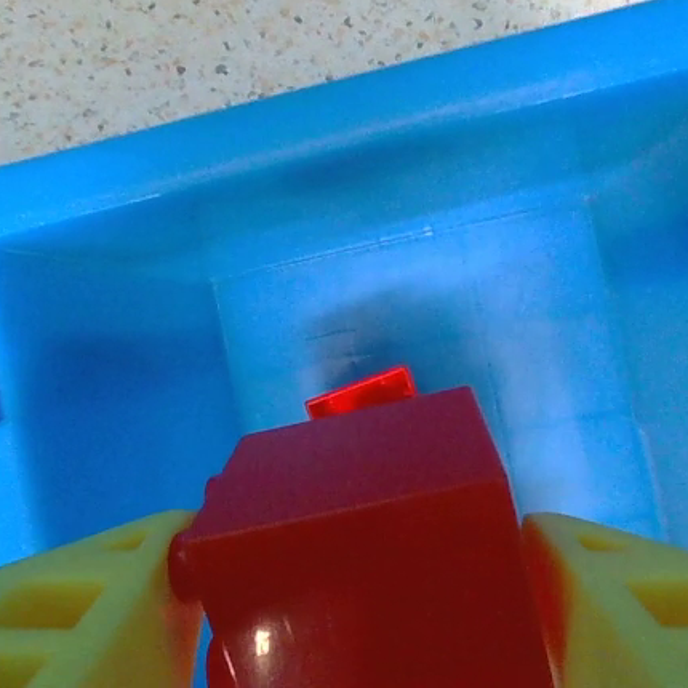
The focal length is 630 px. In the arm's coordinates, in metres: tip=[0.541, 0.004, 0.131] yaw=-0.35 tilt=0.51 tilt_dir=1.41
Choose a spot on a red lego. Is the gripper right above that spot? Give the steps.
Red lego: at (348, 556)
Where the gripper would land: (362, 543)
Gap right in the image ≈ 0.000 m
Gap up in the image ≈ 0.003 m
Image right, in the arm's axes = (cos(yaw), sin(yaw)) = (cos(-0.35), sin(-0.35)) = (0.939, -0.343)
Image up, in the arm's axes = (-sin(yaw), cos(yaw)) = (0.343, 0.939)
Move = gap right × image right + gap up × image up = 0.000 × (0.939, -0.343) + 0.003 × (0.343, 0.939) = (0.001, 0.003) m
New position = tip + move = (0.541, 0.004) + (0.001, 0.003) = (0.542, 0.007) m
Distance to move = √(0.001² + 0.003²) = 0.003 m
Lined up (within 0.02 m)? 0.003 < 0.02, so yes
